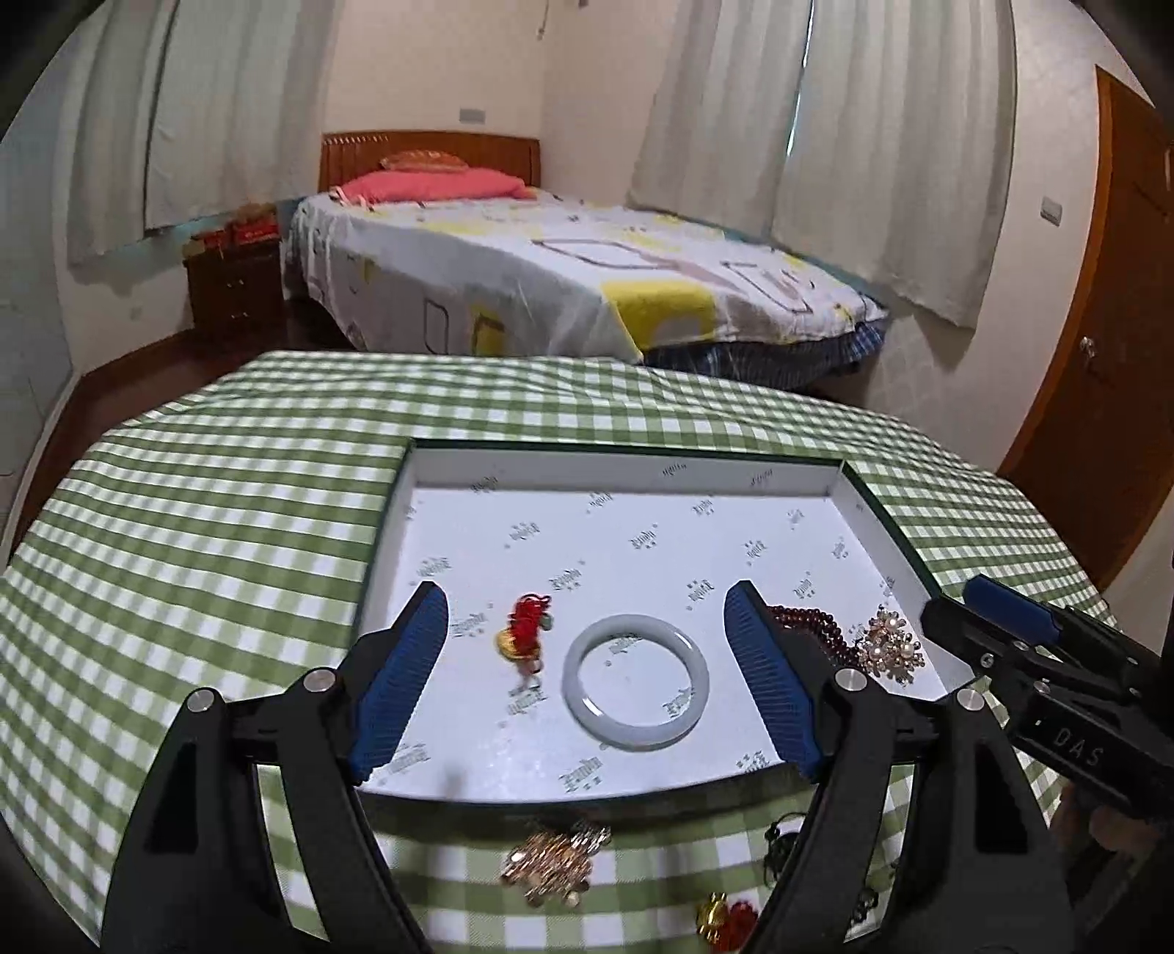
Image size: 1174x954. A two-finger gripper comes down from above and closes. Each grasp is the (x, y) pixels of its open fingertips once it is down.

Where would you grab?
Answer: [[456, 612], [593, 638]]

